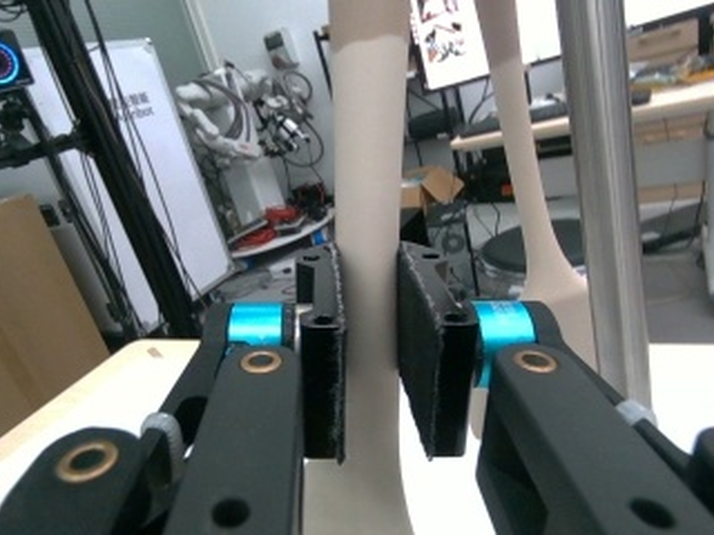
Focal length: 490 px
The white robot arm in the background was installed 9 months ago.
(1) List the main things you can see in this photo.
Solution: gripper, beige handles, metal pole, table, whiteboard, robot arm, cardboard boxes, stool, desk, screen
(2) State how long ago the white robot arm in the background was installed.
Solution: 9 months ago
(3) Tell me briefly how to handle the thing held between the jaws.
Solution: Grip it firmly but gently around its shaft, keeping it upright.
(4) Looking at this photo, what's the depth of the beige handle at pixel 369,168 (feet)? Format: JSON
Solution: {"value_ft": 0.3}
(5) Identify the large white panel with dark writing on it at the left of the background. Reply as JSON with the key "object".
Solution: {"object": "whiteboard"}
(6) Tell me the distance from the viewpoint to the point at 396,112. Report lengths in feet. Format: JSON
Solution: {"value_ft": 0.3}
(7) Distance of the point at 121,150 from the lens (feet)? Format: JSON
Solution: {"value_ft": 4.6}
